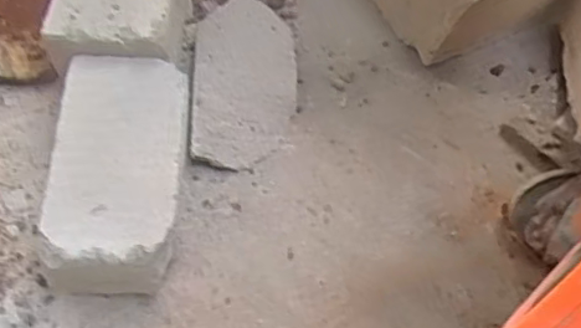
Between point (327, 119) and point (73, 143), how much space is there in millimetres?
248

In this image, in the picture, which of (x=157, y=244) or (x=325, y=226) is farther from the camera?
(x=325, y=226)

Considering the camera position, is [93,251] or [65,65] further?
[65,65]

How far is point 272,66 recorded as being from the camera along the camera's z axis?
0.69 metres

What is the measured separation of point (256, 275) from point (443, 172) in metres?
0.21

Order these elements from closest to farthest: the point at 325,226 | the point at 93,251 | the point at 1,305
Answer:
the point at 93,251
the point at 1,305
the point at 325,226

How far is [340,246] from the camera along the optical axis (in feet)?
2.09

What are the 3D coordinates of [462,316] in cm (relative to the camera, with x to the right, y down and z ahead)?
(14.7, 13.0, 60.9)

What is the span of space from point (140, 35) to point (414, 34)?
29.4 cm

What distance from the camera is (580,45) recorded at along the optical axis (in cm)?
66.7

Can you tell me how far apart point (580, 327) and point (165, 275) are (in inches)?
15.40

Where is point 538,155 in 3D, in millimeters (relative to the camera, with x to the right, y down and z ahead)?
(237, -8, 682)

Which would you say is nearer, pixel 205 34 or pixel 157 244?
pixel 157 244

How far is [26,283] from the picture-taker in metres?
0.59

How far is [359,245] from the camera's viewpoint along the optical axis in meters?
0.64

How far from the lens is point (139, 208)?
548 mm

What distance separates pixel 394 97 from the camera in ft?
2.37

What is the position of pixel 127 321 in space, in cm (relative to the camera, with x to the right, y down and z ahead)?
(-13.7, 13.2, 58.6)

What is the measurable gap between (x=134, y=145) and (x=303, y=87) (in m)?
0.21

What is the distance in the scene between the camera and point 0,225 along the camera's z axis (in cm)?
61.6

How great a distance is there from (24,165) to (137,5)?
0.18 metres

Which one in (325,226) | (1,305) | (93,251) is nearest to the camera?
(93,251)

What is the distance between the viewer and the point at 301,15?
2.484ft
